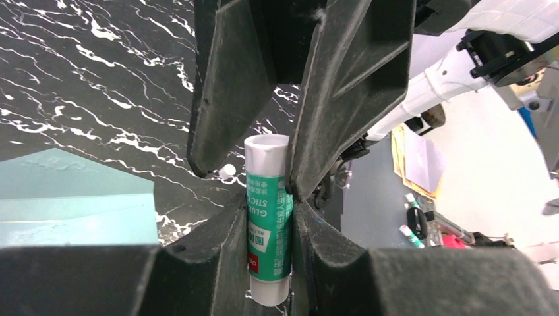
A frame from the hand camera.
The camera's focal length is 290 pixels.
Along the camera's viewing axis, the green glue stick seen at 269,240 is 11 cm out.
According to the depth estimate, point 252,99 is 14 cm from the camera.
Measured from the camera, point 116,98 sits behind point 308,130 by 32 cm.
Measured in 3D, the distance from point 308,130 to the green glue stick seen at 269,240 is 5 cm.
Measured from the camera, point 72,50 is 40 cm away.
